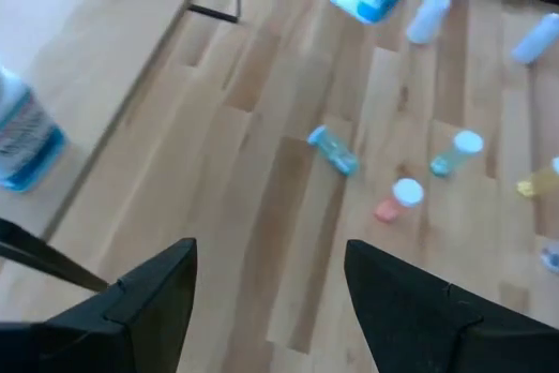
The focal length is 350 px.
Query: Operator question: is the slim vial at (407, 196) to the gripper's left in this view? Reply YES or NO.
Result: NO
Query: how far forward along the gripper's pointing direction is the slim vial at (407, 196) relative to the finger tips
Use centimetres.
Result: 21.9
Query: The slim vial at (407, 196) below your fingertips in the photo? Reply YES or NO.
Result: NO
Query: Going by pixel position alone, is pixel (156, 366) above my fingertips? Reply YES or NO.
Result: NO
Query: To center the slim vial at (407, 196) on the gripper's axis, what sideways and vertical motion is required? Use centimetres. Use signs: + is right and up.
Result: 14.5, -6.0
